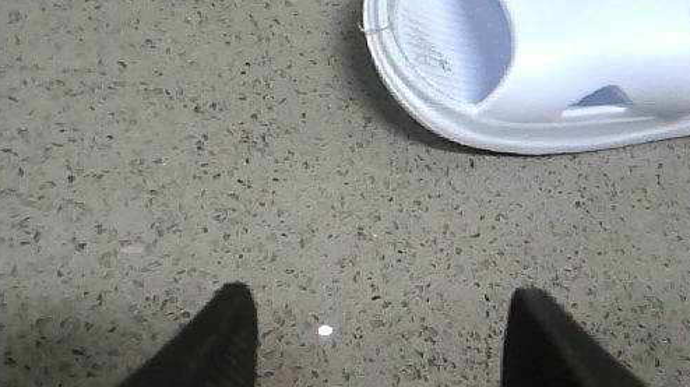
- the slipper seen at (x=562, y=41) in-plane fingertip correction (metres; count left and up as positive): [-0.065, 0.018]
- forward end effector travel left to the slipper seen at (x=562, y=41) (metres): 0.145
